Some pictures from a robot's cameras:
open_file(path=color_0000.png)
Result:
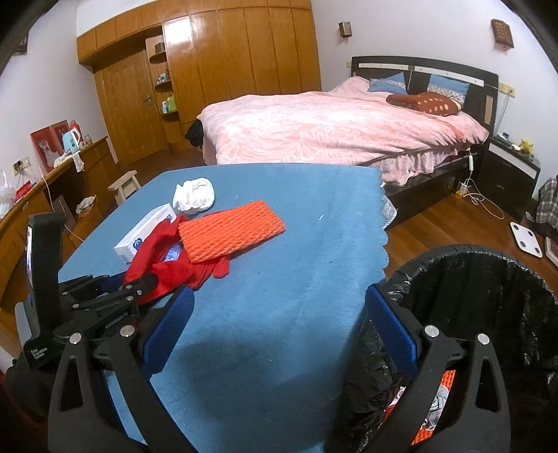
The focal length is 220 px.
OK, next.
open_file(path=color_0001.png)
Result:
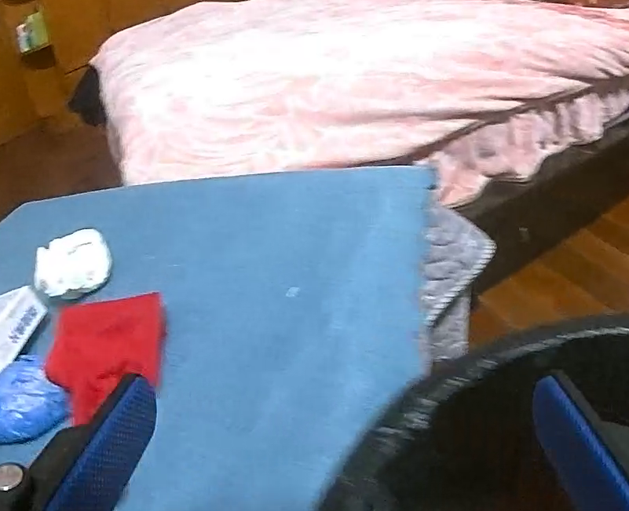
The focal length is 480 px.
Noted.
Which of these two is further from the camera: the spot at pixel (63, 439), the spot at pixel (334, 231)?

the spot at pixel (334, 231)

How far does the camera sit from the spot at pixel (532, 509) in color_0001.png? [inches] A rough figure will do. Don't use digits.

eleven inches

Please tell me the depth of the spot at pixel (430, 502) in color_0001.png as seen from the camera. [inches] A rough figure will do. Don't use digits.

nine inches

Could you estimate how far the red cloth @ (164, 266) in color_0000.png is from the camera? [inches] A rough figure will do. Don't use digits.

eight inches

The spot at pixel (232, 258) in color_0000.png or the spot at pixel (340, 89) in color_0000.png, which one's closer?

the spot at pixel (232, 258) in color_0000.png

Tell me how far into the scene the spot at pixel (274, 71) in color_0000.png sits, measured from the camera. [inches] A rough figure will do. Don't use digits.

one hundred one inches

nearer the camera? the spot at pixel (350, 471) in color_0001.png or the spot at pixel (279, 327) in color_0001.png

the spot at pixel (350, 471) in color_0001.png

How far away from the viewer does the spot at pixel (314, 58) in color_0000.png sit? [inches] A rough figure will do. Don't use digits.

one hundred three inches

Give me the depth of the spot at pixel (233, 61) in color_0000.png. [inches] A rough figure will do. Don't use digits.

eighty-nine inches

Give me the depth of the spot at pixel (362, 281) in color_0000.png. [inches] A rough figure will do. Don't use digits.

eight inches

